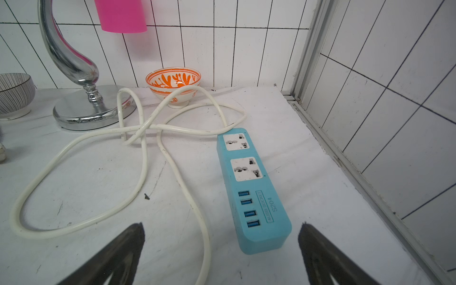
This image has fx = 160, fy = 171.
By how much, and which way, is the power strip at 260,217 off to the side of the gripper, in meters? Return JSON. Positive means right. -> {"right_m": 0.036}
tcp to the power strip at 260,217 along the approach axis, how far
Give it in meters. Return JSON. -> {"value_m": 0.043}
